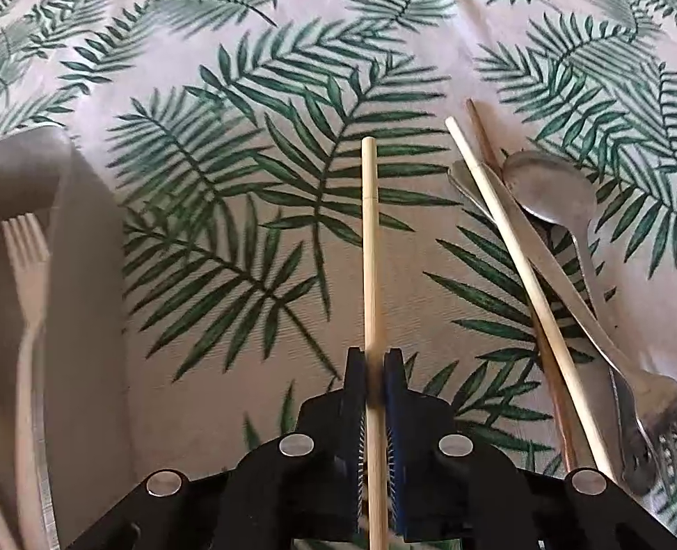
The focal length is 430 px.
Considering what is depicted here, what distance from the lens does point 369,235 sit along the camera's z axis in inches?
5.89

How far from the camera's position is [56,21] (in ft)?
0.876

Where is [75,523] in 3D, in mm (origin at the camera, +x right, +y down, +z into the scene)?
(-75, 70, 88)

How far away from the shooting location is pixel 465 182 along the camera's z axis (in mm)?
175

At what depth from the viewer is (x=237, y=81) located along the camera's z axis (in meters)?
0.211

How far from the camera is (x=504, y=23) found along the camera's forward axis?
9.05 inches

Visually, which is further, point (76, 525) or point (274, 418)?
point (274, 418)

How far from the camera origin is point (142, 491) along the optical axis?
68mm

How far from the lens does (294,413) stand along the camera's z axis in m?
0.145

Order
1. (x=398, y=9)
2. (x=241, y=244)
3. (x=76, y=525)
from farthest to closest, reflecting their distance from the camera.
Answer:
(x=398, y=9) > (x=241, y=244) > (x=76, y=525)

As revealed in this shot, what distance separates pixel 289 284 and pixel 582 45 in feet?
0.813

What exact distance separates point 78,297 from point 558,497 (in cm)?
14.6

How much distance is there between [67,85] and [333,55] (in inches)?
7.14

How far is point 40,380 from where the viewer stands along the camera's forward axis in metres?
0.096

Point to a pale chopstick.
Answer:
[373, 261]

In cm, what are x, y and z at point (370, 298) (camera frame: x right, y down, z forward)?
(1.0, 0.8, 13.9)

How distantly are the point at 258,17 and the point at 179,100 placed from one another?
83 mm

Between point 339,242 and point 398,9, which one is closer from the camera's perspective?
point 339,242
